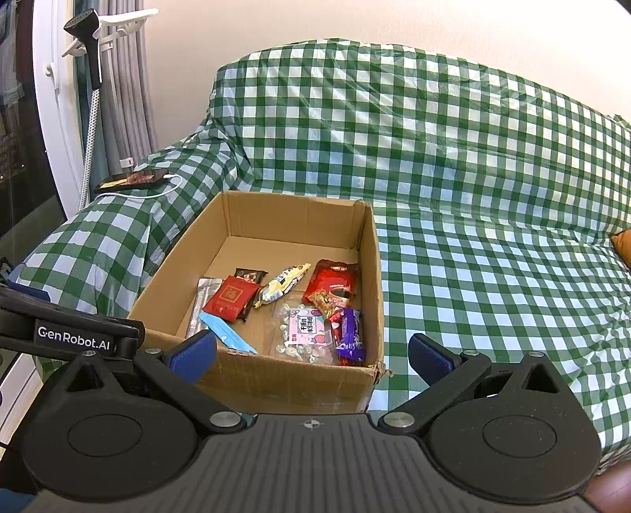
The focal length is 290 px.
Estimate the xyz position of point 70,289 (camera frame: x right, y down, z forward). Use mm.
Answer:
(-333, 36, 302)

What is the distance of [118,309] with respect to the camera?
366 mm

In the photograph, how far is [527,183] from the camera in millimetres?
646

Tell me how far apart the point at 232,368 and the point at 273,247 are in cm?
32.4

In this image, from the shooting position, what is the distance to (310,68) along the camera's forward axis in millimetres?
646

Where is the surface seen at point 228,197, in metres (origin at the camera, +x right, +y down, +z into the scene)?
(-0.161, -0.126, 0.540)

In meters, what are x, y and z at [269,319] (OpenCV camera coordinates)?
(-0.064, 0.083, 0.427)

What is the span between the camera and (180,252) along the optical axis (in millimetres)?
403

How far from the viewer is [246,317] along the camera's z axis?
1.361 feet

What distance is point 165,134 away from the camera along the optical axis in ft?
3.281

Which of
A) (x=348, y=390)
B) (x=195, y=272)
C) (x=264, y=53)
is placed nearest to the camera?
(x=348, y=390)

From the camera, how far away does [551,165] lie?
23.76 inches

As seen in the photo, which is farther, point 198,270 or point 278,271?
point 278,271

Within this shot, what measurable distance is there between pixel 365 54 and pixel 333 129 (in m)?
0.227

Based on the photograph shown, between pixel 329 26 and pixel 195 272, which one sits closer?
pixel 195 272

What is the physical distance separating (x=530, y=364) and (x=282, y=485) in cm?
8.1

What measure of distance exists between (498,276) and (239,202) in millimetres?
561

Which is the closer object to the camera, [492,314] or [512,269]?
[492,314]

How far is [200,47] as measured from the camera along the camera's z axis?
0.772 meters

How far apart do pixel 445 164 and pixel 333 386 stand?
64.6 cm

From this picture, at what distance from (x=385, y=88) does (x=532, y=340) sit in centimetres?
65.5

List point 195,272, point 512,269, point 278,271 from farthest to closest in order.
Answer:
point 512,269, point 278,271, point 195,272

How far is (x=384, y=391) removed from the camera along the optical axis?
0.365 m
